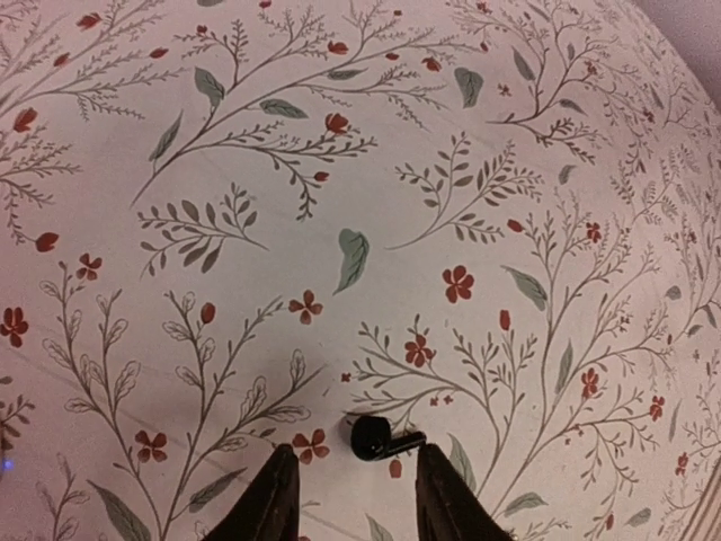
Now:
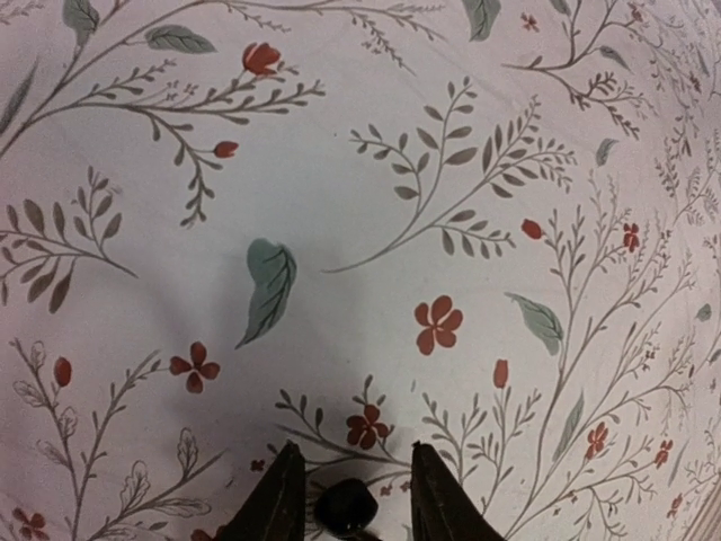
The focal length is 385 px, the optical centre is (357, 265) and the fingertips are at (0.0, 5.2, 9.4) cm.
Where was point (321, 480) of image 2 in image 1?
[389, 390]
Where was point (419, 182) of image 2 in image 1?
[438, 196]
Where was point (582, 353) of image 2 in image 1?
[565, 311]
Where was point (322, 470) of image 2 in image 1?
[390, 382]
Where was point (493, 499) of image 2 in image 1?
[514, 419]
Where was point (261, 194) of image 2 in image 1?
[345, 203]
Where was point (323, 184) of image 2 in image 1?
[381, 197]
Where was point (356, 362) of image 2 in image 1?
[408, 305]
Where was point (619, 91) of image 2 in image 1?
[576, 131]
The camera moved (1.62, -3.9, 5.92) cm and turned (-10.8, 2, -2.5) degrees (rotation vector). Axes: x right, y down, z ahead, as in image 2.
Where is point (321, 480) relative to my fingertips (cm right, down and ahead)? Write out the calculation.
Same point in image 1: (389, 390)
Lens distortion: too large to triangulate
Estimated depth ≈ 9.7 cm
Right of the camera ≈ -1.0 cm
Down from the camera ≈ 6.1 cm
From the fingertips = (right, down, depth) - fingertips = (-1.0, 6.1, 9.7) - (0.0, 5.2, 9.4) = (-1.0, 0.9, 0.3) cm
Is that point where the fingertips would close? yes
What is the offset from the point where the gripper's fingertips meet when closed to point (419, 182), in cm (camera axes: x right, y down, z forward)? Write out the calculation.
Same point in image 1: (438, 196)
Lens distortion: small
Corrected for the turn = (438, 196) rotated by (10.8, -2, 2.5) degrees = (433, 122)
Disparity in y = 122 - 182 = -60 px
Pixels from centre = 122 - 265 = -143 px
Depth = (focal length · move down - pixels from centre · move ahead) / disparity = (385 · (-3.9) - (-143) · 5.92) / (-60) = (-1501.5 - (-846.56)) / (-60) = -654.94 / (-60) = 10.9 cm
Right of the camera = (x - centre x) · depth / focal length = (419 - 357) · 10.9 / 385 = 1.8 cm
Down from the camera = (y - centre y) · depth / focal length = (182 - 265) · 10.9 / 385 = -2.3 cm
From the fingertips = (right, down, depth) - fingertips = (1.8, -2.3, 10.9) - (0.0, 5.2, 9.4) = (1.8, -7.5, 1.5) cm
Is that point where the fingertips would close? no
